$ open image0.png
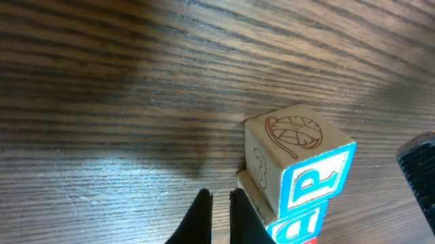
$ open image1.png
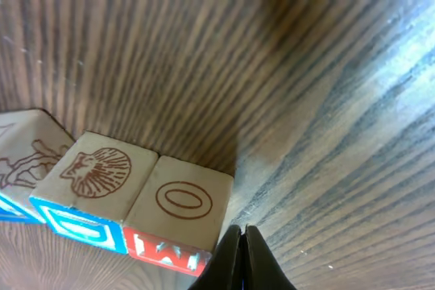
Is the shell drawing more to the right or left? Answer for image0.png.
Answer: right
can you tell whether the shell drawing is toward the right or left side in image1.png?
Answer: left
